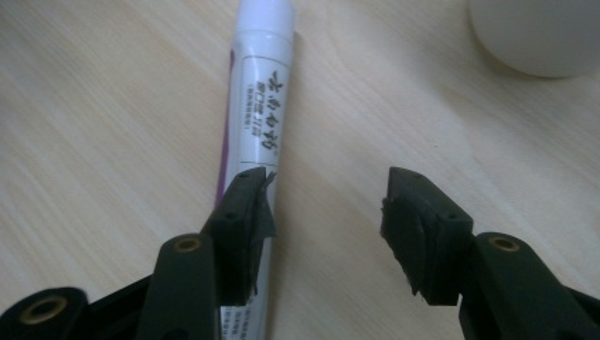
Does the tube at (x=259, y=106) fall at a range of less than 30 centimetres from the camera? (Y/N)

Y

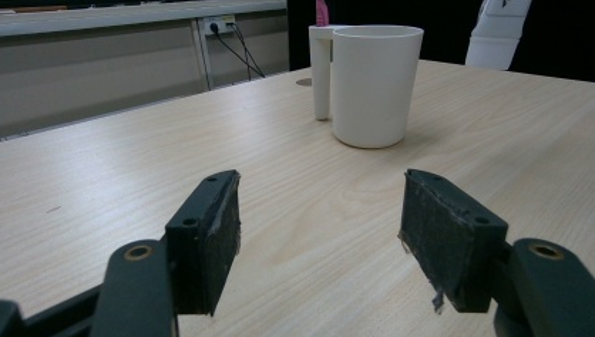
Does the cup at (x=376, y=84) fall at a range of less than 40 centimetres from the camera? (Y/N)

Y

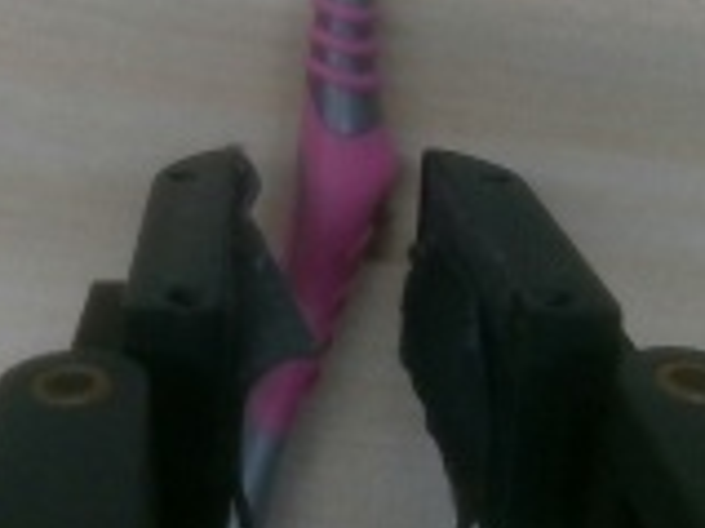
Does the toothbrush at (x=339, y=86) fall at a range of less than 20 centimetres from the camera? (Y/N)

Y

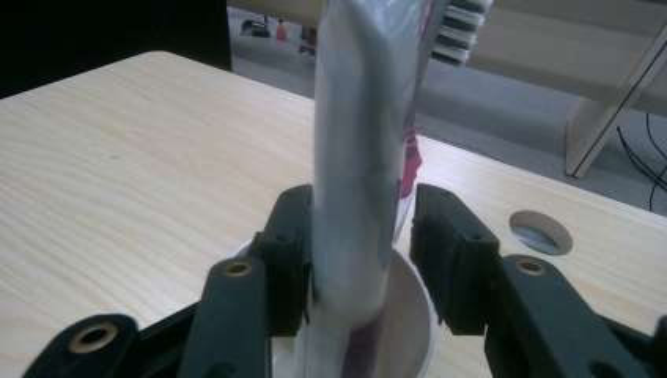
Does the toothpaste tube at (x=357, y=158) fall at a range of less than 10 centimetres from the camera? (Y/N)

Y

